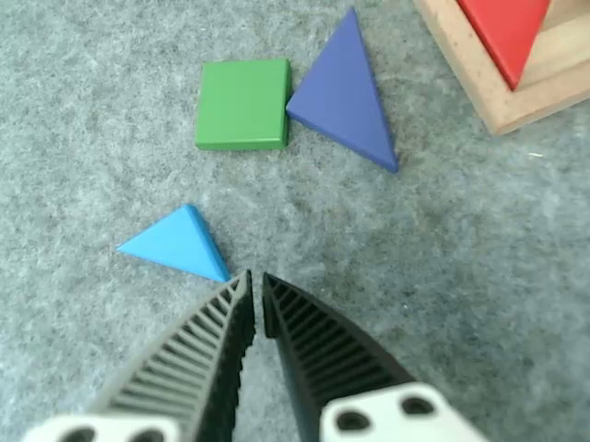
the green square_width - 3.5cm
measured depth of the green square - 16.1cm
